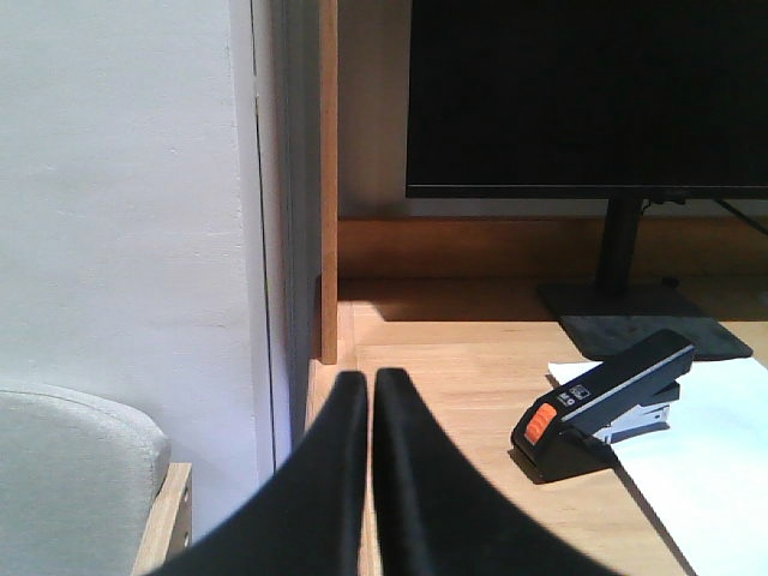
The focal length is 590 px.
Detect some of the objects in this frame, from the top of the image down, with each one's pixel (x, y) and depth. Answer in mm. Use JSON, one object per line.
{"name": "black computer monitor", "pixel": [627, 105], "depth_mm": 559}
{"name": "black stapler", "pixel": [569, 431], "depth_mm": 432}
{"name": "white paper sheet", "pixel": [705, 477], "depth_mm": 430}
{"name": "gray chair", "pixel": [90, 486], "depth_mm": 518}

